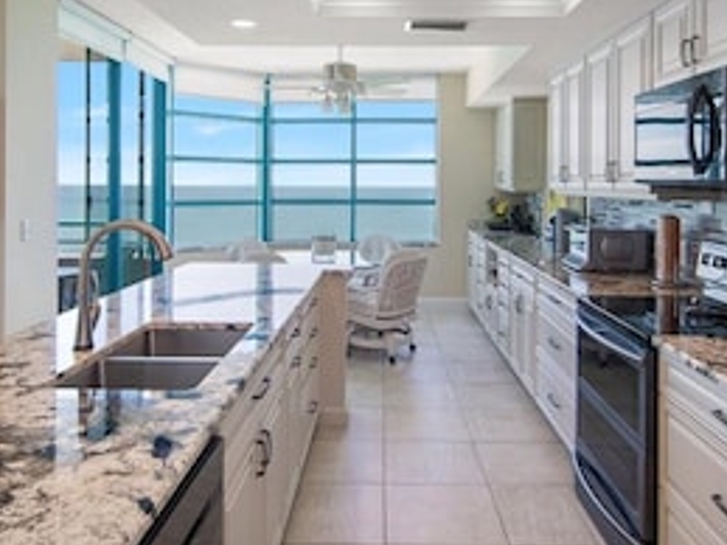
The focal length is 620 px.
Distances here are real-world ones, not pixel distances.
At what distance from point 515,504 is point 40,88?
3443mm

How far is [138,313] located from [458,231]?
198 inches

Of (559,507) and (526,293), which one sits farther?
(526,293)

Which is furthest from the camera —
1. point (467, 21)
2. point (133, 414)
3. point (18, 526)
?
point (467, 21)

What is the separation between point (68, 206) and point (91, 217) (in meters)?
0.37

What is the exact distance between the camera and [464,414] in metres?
4.08

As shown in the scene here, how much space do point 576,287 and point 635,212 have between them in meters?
1.26

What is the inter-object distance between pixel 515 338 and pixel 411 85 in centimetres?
356

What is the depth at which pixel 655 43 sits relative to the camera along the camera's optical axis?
298 cm

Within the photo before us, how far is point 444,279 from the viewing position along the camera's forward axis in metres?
7.05

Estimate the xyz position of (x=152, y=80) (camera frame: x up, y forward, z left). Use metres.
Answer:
(1.95, 5.87, 2.10)

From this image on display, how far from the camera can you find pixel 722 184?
2371mm

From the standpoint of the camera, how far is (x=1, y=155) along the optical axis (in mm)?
3366

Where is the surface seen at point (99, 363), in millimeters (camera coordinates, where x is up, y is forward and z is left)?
(-244, 1908, 788)

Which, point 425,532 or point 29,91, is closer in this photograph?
point 425,532

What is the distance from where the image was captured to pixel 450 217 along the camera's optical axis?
695cm

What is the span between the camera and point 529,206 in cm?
623

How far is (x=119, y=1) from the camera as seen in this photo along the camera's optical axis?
404 cm

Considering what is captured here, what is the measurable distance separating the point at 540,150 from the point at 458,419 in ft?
9.91

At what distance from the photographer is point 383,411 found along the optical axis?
413 cm

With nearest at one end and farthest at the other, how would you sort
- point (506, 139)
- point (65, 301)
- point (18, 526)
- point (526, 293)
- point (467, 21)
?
point (18, 526) < point (467, 21) < point (526, 293) < point (65, 301) < point (506, 139)

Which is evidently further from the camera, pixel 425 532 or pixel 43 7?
pixel 43 7

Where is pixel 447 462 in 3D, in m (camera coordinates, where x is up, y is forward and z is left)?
(-0.92, 3.42, -0.43)
